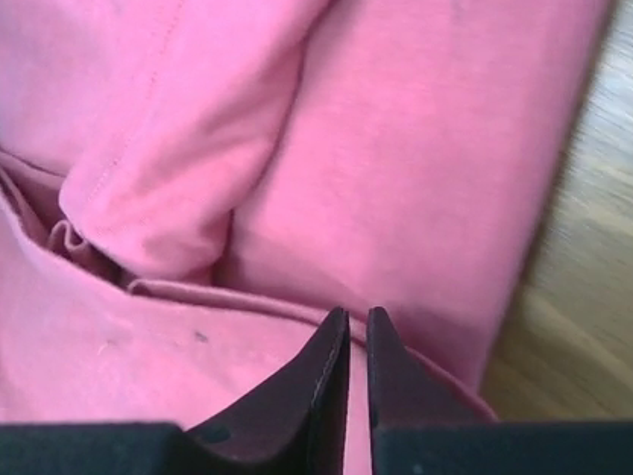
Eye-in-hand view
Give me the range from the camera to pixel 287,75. 16.6 cm.
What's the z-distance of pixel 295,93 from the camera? 17.2 cm.
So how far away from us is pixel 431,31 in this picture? 14.5 cm.
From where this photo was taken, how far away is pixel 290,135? 17.5 cm.
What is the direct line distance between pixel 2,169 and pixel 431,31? 18.0 cm.
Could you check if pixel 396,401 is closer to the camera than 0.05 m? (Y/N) N.
